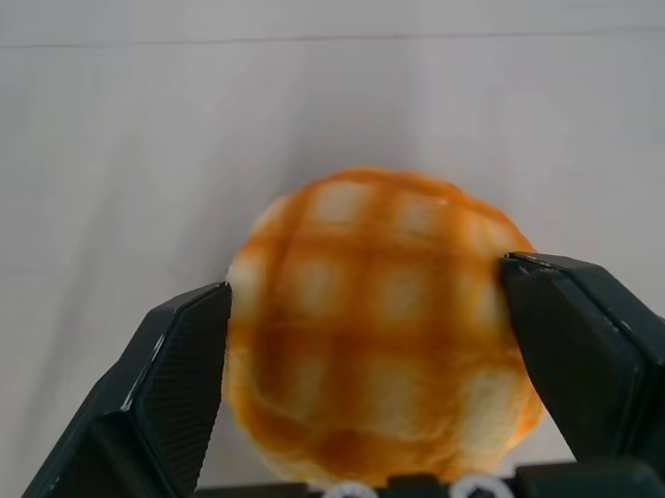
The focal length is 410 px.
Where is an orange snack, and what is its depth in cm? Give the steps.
Location: (374, 331)
Endpoints: (228, 333), (507, 321)
Span in pixels = √((507 - 228)² + (333 - 321)²) = 279 px
Physical span ≈ 6.2 cm
Depth = focal length · physical span / span in pixels = 410 · 6.2 / 279 = 9.1 cm
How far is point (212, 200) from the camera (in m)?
0.142
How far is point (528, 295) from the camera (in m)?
0.082
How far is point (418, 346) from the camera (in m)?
0.083
